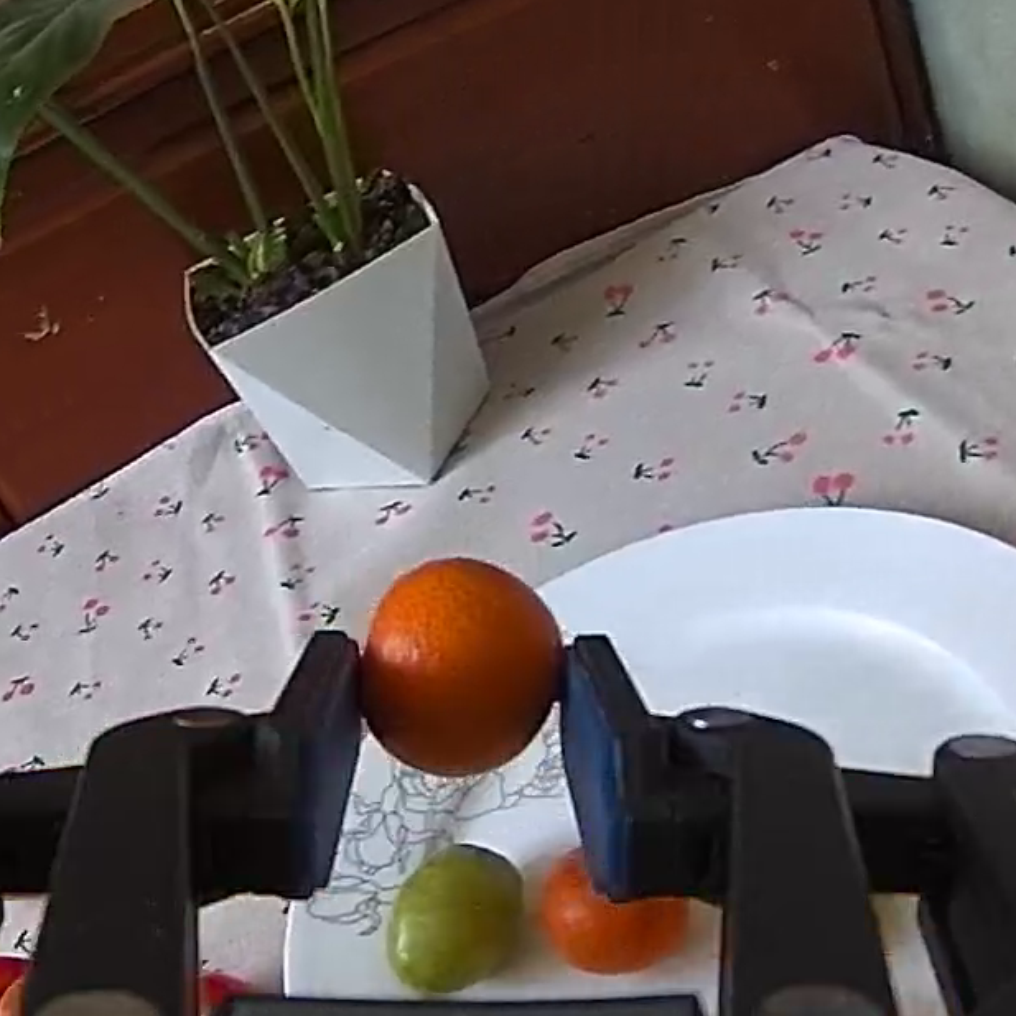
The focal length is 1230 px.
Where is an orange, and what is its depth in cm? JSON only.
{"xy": [468, 646], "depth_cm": 13.7}
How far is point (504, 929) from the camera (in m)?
0.249
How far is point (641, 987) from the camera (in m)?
0.237
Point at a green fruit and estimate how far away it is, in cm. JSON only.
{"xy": [458, 913], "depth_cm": 24.6}
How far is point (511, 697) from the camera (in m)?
0.136
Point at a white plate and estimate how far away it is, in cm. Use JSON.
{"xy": [888, 631], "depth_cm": 28.5}
